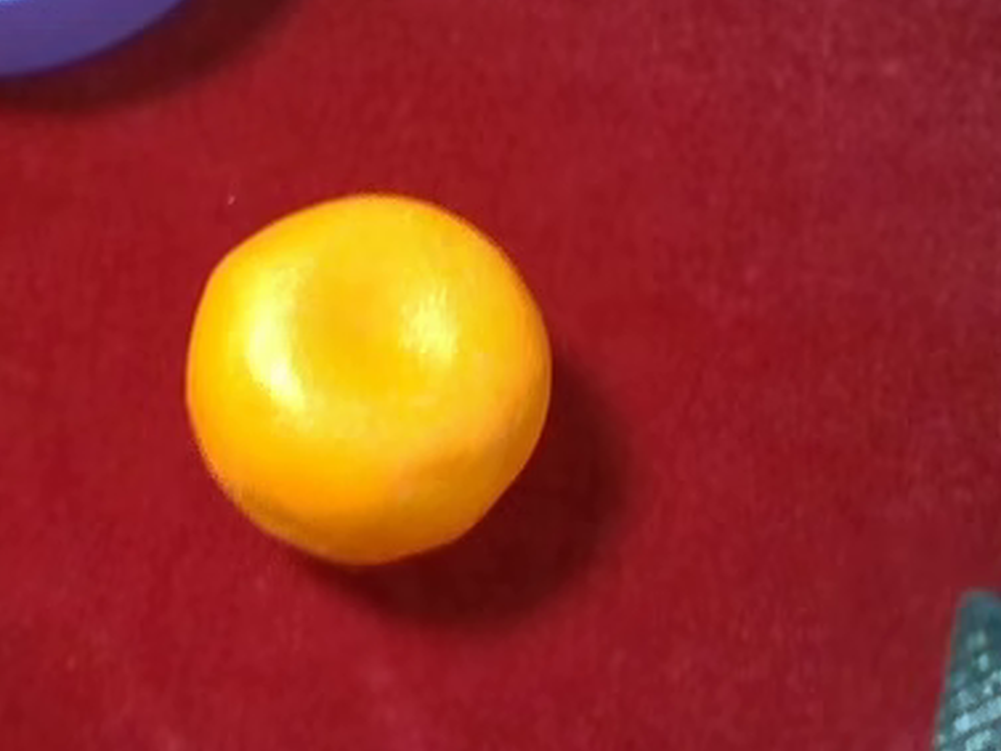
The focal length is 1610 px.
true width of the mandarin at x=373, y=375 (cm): 7
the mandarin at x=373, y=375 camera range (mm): 305
